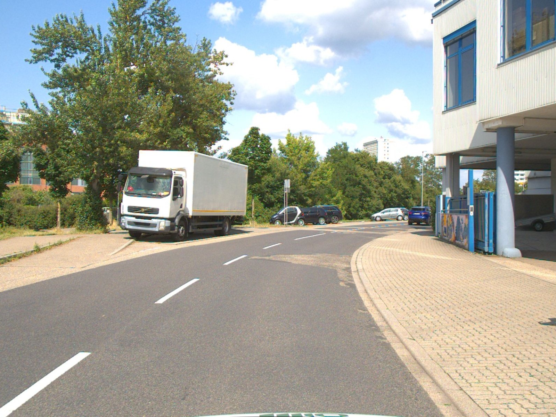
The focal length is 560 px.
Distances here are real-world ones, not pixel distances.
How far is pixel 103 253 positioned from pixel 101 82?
28.4 ft

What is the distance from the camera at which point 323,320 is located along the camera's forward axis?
803 centimetres

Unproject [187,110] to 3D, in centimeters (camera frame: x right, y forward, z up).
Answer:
(-497, 3071, 513)

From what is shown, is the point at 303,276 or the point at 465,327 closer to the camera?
the point at 465,327

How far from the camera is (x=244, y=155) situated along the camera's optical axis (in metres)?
40.5

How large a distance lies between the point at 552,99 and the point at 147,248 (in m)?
13.6

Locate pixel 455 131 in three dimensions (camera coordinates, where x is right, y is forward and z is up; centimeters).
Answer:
(811, 2577, 335)

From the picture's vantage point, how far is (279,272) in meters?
13.3

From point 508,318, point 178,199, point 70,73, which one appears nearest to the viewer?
point 508,318

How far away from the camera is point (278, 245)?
22.8 metres

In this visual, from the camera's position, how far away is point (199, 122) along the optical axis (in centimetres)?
2867

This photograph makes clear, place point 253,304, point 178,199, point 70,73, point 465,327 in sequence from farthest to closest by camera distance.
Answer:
point 70,73, point 178,199, point 253,304, point 465,327

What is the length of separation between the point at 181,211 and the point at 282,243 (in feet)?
14.7

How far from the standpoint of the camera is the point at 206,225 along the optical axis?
27.6m

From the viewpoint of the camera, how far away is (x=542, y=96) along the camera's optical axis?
16062 mm

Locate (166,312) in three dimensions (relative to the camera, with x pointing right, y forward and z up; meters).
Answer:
(-1.59, 8.01, -1.42)

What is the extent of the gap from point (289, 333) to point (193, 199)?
55.2 ft

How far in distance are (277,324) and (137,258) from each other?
945 cm

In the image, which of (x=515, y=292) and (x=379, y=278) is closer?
(x=515, y=292)

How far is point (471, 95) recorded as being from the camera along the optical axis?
27.3 meters

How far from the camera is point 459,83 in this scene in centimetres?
2553

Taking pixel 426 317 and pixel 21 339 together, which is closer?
pixel 21 339

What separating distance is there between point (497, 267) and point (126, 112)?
1628 centimetres
